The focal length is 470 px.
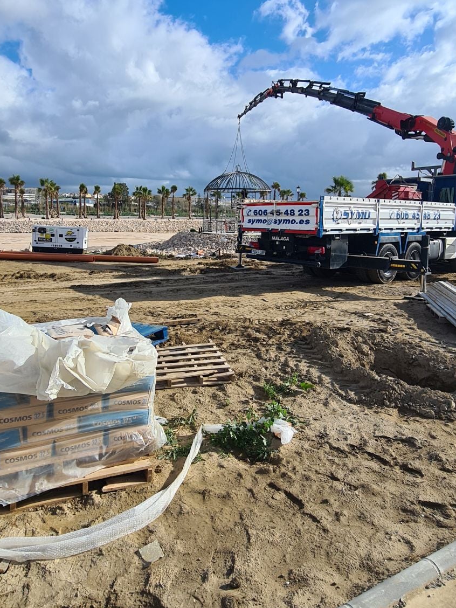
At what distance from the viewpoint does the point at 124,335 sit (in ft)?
12.4

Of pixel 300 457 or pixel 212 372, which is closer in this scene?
pixel 300 457

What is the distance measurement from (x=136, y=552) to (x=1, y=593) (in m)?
0.75

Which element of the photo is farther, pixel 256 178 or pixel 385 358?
pixel 256 178

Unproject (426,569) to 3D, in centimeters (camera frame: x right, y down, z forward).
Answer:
(111, 148, 277)

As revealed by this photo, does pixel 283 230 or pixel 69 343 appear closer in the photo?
pixel 69 343

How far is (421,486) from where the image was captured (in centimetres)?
372

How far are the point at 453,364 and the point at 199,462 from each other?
380 cm

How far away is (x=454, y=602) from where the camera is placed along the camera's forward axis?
2603 millimetres

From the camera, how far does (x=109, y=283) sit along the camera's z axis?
1292cm

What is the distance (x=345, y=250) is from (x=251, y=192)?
37.6 feet

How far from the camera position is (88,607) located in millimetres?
2558

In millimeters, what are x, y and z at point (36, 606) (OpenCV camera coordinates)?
(-1020, 1595, 2548)

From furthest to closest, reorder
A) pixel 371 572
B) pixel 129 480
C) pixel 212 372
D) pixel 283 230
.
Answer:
pixel 283 230 > pixel 212 372 > pixel 129 480 > pixel 371 572

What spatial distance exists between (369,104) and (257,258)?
7.40m

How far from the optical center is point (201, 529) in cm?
318

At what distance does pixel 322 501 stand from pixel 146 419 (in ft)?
4.62

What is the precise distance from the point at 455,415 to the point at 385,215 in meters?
7.42

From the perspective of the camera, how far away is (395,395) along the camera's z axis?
17.6 feet

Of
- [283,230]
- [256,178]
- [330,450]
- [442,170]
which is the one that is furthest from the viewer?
[256,178]

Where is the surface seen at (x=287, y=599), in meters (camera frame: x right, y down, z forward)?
(0.31, 1.56, 2.61)

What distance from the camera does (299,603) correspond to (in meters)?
2.57

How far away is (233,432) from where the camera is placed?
14.0 ft
